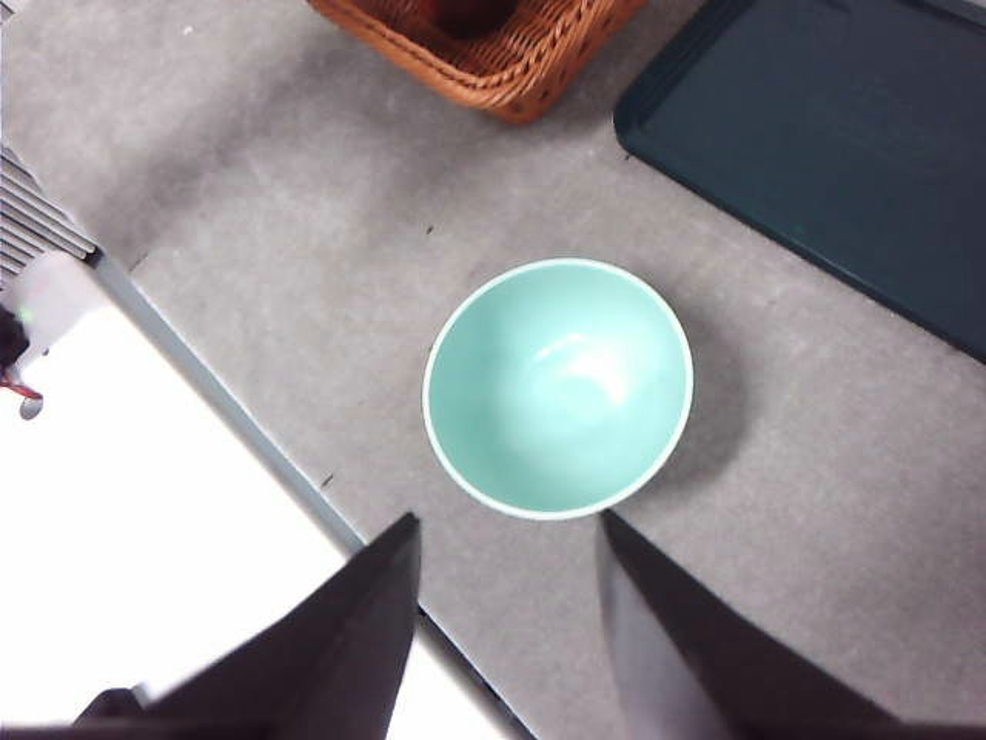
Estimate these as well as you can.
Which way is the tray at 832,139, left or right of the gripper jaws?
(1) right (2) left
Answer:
1
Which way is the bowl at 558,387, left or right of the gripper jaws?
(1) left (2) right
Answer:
2
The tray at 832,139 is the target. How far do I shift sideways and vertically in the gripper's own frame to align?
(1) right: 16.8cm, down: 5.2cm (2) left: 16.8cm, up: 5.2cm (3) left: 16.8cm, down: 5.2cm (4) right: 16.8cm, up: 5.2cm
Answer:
4
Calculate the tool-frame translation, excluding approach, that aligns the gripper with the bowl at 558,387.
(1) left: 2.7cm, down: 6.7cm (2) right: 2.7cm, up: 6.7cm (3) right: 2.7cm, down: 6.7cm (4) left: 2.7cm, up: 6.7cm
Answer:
3
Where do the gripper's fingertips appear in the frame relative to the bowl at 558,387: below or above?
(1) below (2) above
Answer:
1
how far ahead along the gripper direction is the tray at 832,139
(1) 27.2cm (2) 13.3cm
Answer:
1
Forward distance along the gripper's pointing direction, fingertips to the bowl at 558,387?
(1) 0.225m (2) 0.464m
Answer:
1
